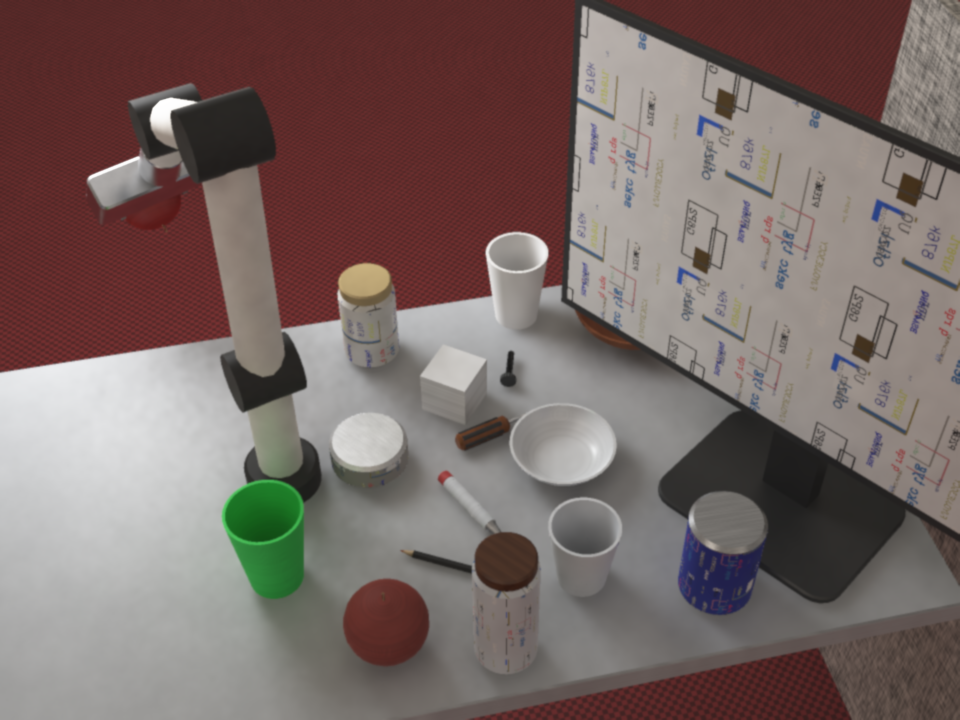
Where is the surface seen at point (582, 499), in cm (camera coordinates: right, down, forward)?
(10.1, 13.7, 122.3)

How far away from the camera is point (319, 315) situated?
2.535m

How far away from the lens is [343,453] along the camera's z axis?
1.330m

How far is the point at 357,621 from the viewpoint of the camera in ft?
3.765

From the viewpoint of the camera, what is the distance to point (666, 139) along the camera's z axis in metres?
1.142

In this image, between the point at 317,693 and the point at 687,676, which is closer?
the point at 317,693

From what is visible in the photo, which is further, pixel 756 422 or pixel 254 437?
pixel 756 422

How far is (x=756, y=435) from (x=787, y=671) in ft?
2.385

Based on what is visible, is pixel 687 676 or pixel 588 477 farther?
pixel 687 676

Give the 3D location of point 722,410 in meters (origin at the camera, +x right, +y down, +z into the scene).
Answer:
(0.276, 0.057, 1.414)

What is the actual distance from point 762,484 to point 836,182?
0.407 m

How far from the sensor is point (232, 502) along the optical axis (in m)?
1.201

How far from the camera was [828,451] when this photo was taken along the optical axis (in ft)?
3.987

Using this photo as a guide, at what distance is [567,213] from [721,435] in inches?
11.96

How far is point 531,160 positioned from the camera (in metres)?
2.896

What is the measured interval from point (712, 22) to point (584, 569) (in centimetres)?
244.8

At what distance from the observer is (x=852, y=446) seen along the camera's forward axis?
1.187 m
